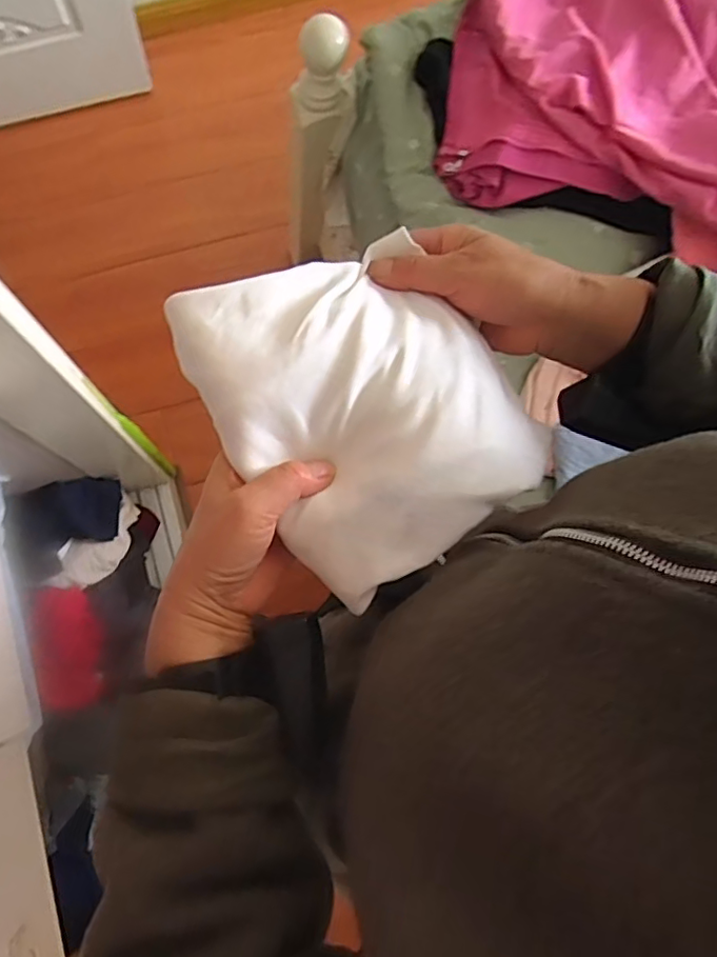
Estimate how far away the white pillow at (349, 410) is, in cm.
33.4
